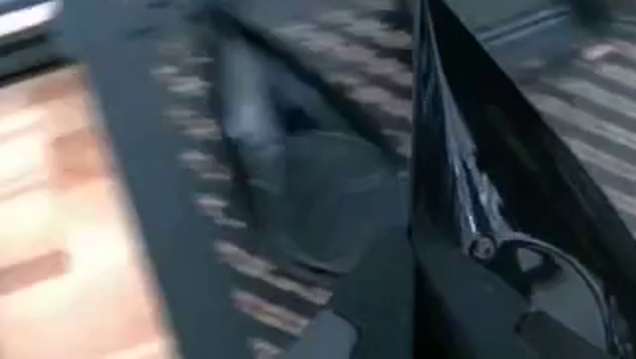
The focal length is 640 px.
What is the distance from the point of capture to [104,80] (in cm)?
21.6

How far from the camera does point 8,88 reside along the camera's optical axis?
34.9 cm

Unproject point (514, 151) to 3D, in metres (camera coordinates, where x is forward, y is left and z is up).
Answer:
(0.109, -0.034, 0.005)

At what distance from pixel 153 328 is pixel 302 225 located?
155 millimetres

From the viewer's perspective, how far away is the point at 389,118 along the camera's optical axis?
0.713 ft

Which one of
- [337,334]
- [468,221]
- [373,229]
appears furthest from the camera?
[373,229]

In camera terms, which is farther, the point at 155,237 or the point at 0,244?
the point at 0,244

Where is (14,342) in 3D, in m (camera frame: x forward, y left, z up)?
(0.322, 0.146, -0.078)

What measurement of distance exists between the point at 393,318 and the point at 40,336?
29.5cm

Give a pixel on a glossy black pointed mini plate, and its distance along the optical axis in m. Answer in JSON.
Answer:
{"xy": [510, 217], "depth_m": 0.108}

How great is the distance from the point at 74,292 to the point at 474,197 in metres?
0.270

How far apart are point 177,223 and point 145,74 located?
52 millimetres

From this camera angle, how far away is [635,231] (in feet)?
0.688

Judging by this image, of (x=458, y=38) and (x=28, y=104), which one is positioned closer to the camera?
(x=458, y=38)

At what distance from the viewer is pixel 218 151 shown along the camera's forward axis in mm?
212

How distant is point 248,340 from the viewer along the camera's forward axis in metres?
0.199

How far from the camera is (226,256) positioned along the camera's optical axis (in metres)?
0.204

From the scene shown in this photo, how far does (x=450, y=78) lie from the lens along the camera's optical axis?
109 millimetres
